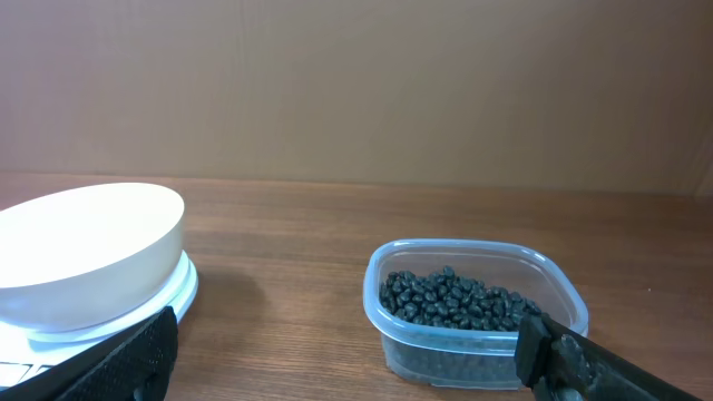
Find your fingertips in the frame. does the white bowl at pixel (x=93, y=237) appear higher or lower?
higher
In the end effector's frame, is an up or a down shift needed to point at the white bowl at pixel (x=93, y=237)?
down
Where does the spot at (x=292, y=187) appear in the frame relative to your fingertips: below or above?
above
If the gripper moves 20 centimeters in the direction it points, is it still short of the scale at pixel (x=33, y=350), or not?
no
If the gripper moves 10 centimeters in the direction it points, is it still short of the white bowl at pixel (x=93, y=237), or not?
yes
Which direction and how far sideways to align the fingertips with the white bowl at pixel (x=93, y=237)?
10.5 inches to the left
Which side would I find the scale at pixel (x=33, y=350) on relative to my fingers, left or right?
left
